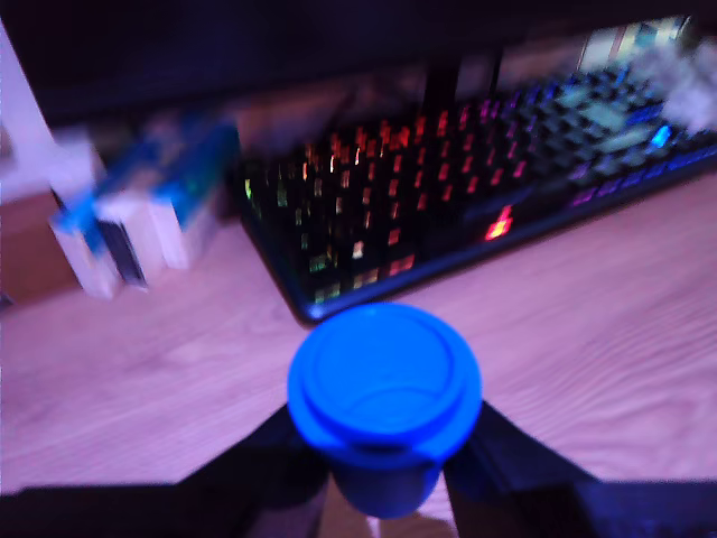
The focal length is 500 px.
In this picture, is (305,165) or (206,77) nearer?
(206,77)

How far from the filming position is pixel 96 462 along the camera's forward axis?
23.1 cm

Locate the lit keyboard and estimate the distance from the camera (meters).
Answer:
(448,169), 0.329 meters

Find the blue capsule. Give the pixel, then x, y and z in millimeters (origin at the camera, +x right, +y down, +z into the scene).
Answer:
[385, 406], at (4, 23, 87)

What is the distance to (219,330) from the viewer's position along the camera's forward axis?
0.286 metres

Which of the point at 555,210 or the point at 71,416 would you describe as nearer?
the point at 71,416

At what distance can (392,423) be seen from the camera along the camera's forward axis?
0.275 ft

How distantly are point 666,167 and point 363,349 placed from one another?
35.7 centimetres

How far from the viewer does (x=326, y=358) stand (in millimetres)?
94

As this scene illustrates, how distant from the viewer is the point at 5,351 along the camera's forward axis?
27.2 centimetres

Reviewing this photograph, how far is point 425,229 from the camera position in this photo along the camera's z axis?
29.2 cm

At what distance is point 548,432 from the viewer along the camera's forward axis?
246 mm

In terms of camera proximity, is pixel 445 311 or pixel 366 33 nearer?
pixel 366 33

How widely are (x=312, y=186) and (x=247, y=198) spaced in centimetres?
4.2

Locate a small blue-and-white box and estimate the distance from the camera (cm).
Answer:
(140,206), 27.9 cm

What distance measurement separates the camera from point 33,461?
230 millimetres

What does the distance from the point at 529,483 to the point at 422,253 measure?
22.1 cm

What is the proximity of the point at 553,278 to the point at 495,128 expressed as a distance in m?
0.118

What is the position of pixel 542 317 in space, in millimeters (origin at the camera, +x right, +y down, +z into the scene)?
(106, 26, 297)

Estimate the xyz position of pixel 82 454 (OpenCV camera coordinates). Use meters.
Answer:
(-0.128, 0.083, 0.233)

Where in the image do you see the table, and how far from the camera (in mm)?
[605, 326], 293 mm
